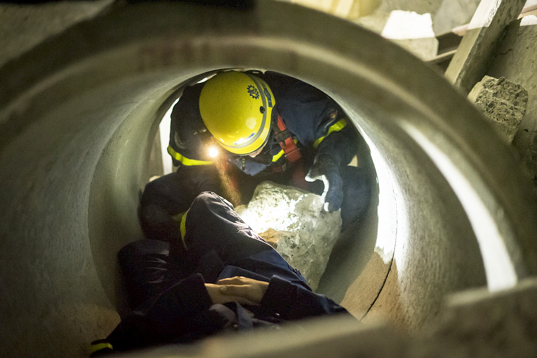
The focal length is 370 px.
Q1. Any idea how wide the black work glove at (329, 181) is?
(1) 35.2 cm
(2) 6.0 cm
(3) 19.5 cm
(4) 10.8 cm
A1. 4

Q2. Any idea how wide the yellow safety helmet is?
(1) 11.4 cm
(2) 22.5 cm
(3) 88.0 cm
(4) 44.5 cm
A2. 2

Q3. Give the depth of the broken concrete block at (293, 226) relative to the camera.
(1) 114.2 cm
(2) 230.1 cm
A3. 1

Q4. Say the depth of the yellow safety helmet.
(1) 109.2 cm
(2) 214.2 cm
(3) 55.7 cm
(4) 28.4 cm
A4. 1

